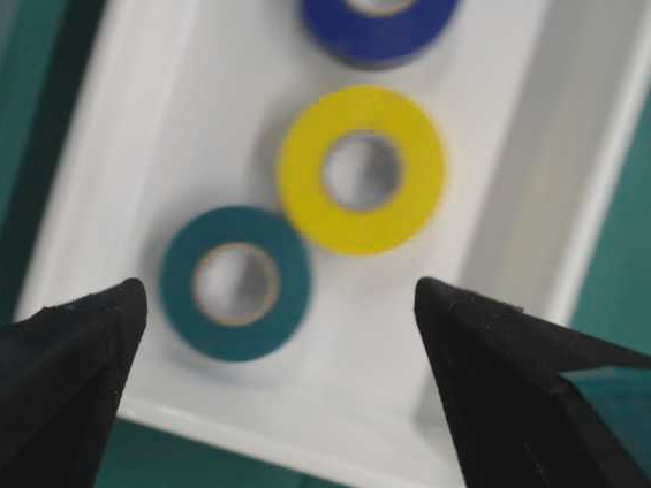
<question>Tell me the distance from the viewpoint to the teal tape roll @ (250, 227). Write numbers in words.</question>
<answer>thirteen inches</answer>
<question>Can the hand, opened 1.3 inches, get around the yellow roll @ (376, 109)? True or false?</question>
<answer>false</answer>
<question>How much is the width of the teal tape roll @ (250, 227)? Write numbers in words.</question>
<answer>three inches</answer>
<question>If you stretched a string from the yellow roll @ (376, 109) straight to the teal tape roll @ (250, 227), how long would it be? Write numbers in words.</question>
<answer>three inches</answer>
